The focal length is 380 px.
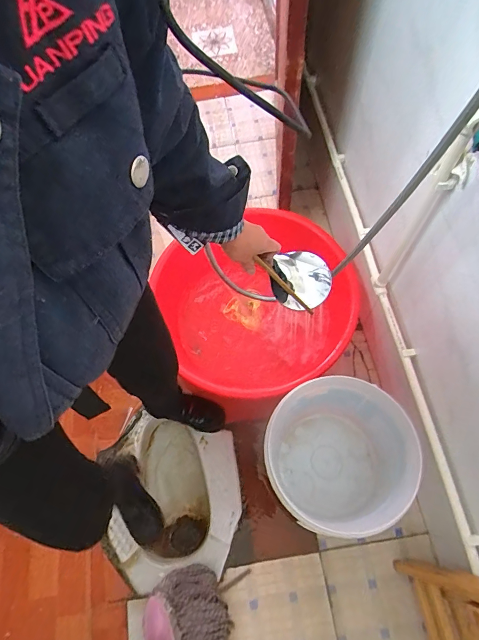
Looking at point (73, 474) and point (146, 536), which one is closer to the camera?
point (73, 474)

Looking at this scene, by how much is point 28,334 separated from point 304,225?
110.9 centimetres

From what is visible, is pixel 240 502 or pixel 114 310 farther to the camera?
pixel 240 502

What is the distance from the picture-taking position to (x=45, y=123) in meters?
0.15

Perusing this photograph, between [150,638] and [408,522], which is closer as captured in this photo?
[150,638]

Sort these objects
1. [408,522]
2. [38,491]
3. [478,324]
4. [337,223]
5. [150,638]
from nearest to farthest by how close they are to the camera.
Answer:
[38,491], [478,324], [150,638], [408,522], [337,223]

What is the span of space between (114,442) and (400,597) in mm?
831

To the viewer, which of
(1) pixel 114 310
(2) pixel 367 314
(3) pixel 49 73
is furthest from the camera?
(2) pixel 367 314

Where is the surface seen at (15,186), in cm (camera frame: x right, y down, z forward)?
(-7.9, -4.7, 13.5)

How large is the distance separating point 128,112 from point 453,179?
25.60 inches

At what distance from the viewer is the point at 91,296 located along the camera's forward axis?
8.58 inches

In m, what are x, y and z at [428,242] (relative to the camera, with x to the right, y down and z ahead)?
(0.385, -0.158, 0.777)

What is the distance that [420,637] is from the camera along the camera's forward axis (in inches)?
33.56

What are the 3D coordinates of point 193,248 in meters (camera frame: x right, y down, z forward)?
(-0.064, -0.100, 0.530)

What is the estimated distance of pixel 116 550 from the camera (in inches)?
39.17

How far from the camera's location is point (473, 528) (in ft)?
2.45

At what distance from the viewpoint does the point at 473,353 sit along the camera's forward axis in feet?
2.34

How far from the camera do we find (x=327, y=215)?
142.2cm

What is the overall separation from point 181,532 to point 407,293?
2.969 feet

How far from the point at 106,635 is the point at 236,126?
5.695 feet

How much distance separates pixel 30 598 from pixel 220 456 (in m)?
0.56

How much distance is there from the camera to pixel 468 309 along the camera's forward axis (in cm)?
70.1

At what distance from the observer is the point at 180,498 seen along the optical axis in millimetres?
1141
